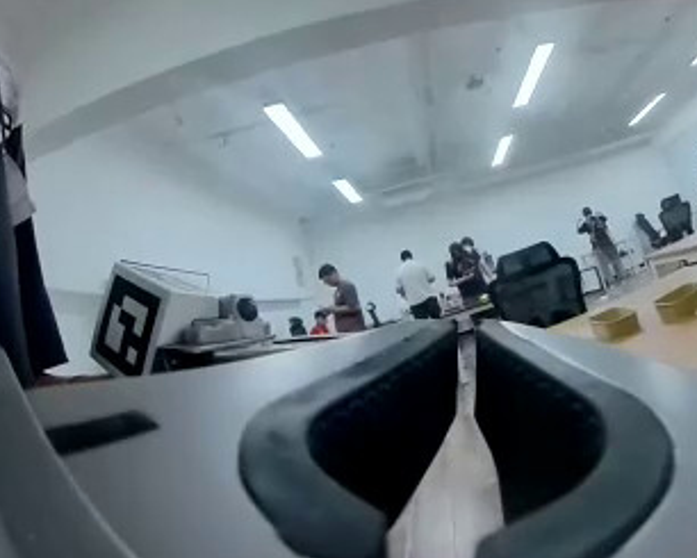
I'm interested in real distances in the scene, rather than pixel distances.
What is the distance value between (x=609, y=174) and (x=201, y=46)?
6.584 m

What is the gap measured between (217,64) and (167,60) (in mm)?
247

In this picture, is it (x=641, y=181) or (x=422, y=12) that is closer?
(x=422, y=12)

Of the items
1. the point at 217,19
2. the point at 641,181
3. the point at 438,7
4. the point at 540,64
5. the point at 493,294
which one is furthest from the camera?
the point at 641,181

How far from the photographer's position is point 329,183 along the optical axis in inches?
232.73

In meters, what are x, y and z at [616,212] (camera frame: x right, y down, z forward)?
(4.702, -0.882, 4.909)

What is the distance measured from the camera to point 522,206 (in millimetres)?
5401

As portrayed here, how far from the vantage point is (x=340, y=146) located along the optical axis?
493.9 centimetres

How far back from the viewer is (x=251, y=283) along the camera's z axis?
5.007 m

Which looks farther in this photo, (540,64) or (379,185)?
(379,185)

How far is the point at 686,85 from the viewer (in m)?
3.455

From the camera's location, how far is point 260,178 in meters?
5.330

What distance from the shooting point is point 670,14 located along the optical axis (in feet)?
7.893

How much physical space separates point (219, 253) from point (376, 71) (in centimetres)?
286.7

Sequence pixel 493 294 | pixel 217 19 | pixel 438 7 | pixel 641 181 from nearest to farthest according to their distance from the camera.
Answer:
1. pixel 438 7
2. pixel 217 19
3. pixel 493 294
4. pixel 641 181

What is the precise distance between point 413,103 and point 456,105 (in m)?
0.745

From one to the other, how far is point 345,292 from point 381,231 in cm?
213.0

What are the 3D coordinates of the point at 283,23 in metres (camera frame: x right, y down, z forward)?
(-0.350, -1.027, 1.244)

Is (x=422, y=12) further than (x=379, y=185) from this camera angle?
No

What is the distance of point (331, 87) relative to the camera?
11.592 ft

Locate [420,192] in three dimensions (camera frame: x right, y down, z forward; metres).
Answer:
(1.225, -1.491, 5.941)

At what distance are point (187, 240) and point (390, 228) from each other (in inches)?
129.79

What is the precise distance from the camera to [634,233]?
15.821 feet
